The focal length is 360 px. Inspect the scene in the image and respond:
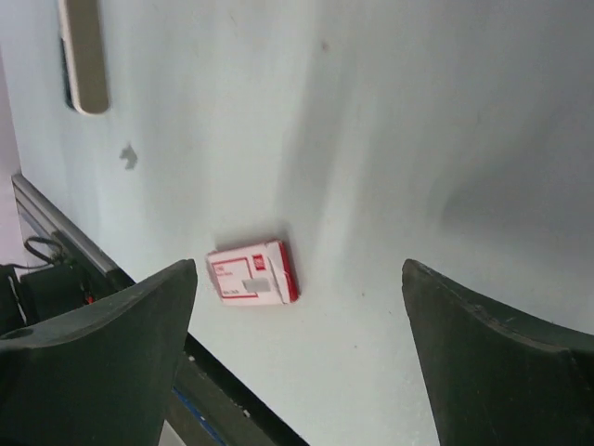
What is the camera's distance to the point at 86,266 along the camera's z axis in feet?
1.470

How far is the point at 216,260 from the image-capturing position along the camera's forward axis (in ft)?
0.836

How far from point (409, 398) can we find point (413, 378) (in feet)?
0.041

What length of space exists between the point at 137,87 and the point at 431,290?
0.279 metres

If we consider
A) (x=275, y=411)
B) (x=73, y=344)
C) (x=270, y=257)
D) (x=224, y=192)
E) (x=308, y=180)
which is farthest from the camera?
(x=275, y=411)

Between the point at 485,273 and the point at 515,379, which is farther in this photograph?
the point at 485,273

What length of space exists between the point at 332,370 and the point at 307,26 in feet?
0.616

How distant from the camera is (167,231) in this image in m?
0.313

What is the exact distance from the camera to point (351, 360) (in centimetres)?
20.5

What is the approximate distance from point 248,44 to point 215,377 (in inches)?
10.45

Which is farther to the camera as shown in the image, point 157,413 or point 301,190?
point 301,190

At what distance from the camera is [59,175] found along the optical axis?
0.479 m

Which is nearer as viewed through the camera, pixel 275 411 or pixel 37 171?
pixel 275 411

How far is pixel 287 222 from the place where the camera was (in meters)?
0.212

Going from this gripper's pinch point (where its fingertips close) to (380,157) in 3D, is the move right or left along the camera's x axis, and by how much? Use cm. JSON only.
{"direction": "right", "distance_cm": 3.7}

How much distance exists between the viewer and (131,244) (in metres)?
0.371

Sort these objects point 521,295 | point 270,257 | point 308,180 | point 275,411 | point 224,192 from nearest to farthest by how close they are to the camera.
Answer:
1. point 521,295
2. point 308,180
3. point 270,257
4. point 224,192
5. point 275,411

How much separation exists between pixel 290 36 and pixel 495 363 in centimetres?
16.9

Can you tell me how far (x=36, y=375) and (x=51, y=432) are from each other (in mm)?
16

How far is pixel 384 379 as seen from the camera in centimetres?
19.2

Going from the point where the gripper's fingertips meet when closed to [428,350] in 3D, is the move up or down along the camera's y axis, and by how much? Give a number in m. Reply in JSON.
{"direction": "down", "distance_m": 0.024}

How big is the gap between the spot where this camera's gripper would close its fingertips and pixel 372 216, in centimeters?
4.8

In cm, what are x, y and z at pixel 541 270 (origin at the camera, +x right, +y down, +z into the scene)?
(8.7, 1.6, 13.1)

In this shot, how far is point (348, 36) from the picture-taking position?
16.0 cm

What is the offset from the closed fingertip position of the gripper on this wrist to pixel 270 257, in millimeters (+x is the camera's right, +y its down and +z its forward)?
(-17, 2, 67)

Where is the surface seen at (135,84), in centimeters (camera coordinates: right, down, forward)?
(-13.4, -11.5, 29.1)

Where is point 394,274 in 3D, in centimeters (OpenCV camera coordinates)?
(4.4, 2.3, 17.2)
